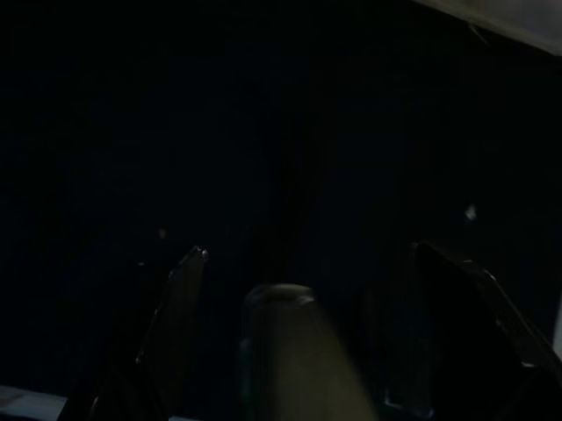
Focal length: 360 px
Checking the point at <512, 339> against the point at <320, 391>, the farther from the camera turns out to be the point at <320, 391>.
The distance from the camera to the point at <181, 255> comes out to 0.099 m.
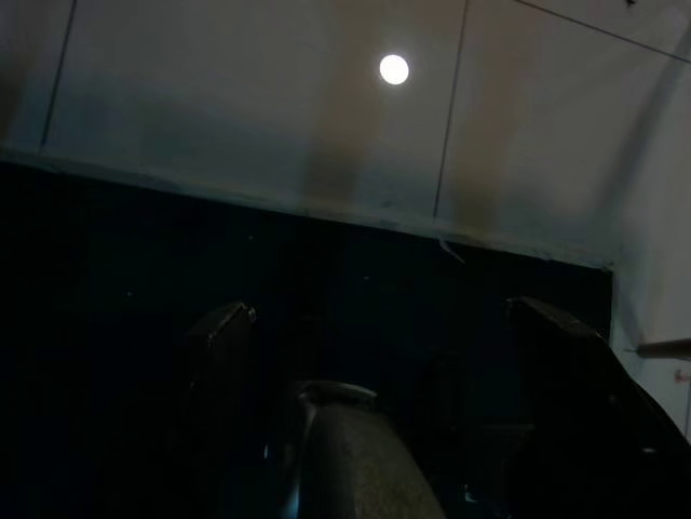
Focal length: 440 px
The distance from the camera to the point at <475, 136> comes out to 0.744 m.
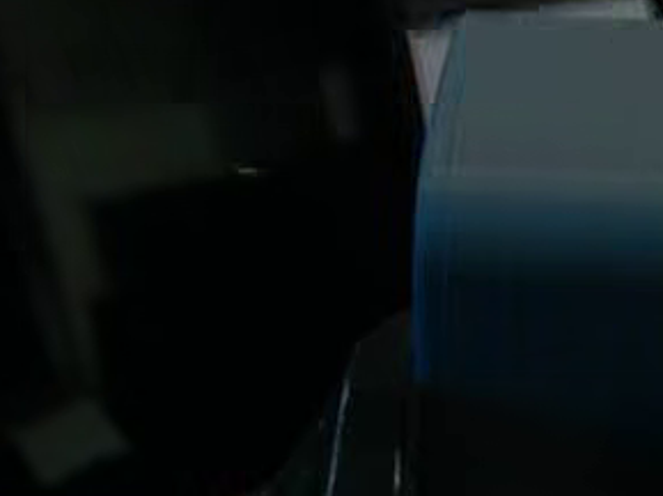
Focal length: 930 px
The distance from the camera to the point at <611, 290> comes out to 0.073 m.
